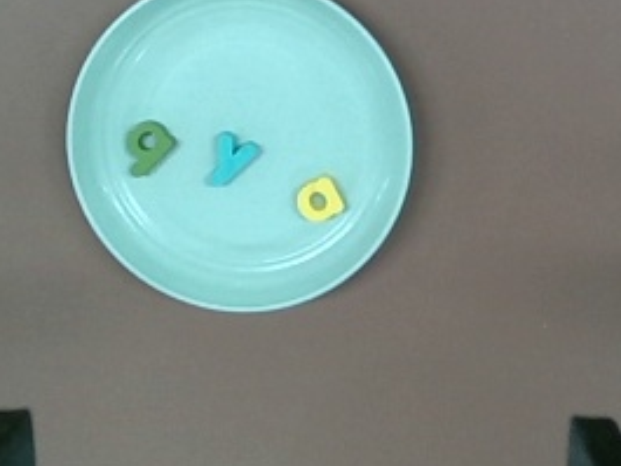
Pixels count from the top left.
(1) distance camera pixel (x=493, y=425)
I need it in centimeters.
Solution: around 58.4 cm
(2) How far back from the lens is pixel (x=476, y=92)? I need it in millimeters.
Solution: around 521 mm
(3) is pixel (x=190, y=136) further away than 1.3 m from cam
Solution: no
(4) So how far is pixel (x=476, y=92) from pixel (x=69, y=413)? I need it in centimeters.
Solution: around 33.0 cm
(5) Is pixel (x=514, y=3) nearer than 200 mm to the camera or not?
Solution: no
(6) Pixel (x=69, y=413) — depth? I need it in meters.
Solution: around 0.611 m
